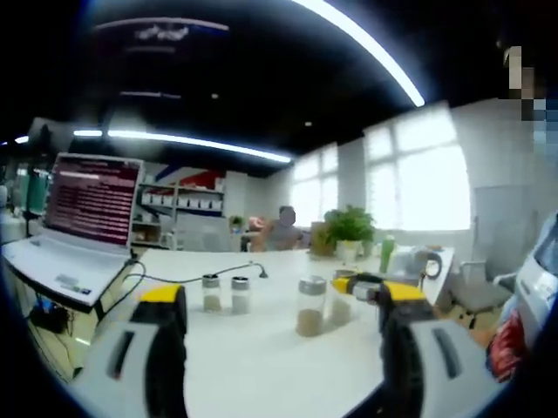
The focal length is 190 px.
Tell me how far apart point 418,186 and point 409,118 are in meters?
1.087

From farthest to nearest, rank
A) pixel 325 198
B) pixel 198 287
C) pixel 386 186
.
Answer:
pixel 325 198, pixel 386 186, pixel 198 287

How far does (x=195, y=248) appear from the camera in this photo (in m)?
1.443

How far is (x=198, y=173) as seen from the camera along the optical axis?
5.077 metres

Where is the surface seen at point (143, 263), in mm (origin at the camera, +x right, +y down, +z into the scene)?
(-643, 260, 617)

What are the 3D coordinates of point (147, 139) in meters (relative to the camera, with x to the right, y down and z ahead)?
(-3.572, -1.755, 3.539)

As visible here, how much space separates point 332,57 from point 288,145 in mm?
2617

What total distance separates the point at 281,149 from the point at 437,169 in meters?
3.382

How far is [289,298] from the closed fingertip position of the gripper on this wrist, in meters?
0.451

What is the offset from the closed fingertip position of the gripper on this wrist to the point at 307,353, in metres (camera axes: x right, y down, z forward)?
(0.043, 0.207, 0.117)

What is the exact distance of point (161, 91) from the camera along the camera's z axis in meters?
1.842

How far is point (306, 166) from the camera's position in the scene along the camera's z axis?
4.350 metres

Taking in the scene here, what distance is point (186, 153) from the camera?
4658 mm

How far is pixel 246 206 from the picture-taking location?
5.645 m

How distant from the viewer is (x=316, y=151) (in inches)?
160.19

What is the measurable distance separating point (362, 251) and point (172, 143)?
4.920 metres

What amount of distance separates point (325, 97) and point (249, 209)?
13.673ft

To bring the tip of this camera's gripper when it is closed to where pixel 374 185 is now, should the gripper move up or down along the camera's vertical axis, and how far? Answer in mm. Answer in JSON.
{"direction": "up", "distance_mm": 389}

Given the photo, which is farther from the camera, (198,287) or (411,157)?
(411,157)

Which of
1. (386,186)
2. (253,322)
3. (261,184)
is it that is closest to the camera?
(253,322)

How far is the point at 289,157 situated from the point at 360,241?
3828mm

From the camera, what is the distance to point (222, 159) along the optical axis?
206.13 inches

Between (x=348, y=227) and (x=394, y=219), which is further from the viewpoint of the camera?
(x=394, y=219)

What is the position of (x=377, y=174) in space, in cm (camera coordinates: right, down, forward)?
(151.8, -52.4, 266.5)

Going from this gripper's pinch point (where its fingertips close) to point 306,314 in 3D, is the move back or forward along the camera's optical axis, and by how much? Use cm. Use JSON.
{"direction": "forward", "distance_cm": 17.9}

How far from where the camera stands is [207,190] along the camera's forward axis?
4.920 meters

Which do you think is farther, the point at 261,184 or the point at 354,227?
the point at 261,184
